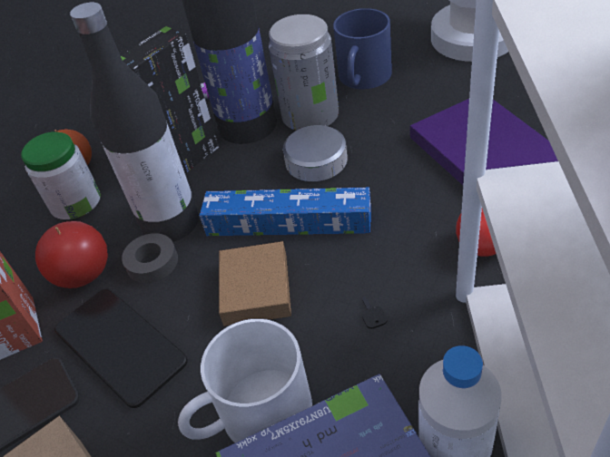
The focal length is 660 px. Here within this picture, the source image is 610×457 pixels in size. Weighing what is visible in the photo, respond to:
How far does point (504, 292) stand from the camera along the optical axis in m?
0.712

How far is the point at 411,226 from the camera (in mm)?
812

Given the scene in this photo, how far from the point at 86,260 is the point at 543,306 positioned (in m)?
0.513

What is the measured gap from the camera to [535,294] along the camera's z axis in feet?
1.632

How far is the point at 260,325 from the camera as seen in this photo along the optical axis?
0.634 metres

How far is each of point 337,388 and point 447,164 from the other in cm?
34.6

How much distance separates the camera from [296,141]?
2.934ft

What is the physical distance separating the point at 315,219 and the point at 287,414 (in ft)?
0.887

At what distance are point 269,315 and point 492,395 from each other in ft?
0.946

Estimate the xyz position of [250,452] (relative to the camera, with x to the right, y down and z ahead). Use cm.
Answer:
(-4.7, 19.4, 57.6)

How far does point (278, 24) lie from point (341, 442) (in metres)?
0.564

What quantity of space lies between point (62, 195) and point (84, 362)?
9.37 inches

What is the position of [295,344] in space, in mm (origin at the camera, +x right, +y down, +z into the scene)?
(-9, 106, 607)

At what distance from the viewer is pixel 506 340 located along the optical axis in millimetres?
672

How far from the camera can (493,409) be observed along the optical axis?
52.1 cm

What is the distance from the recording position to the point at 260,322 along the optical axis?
630mm

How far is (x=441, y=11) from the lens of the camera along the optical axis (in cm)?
107.6

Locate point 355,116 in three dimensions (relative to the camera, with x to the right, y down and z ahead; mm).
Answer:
(74, -165, 973)
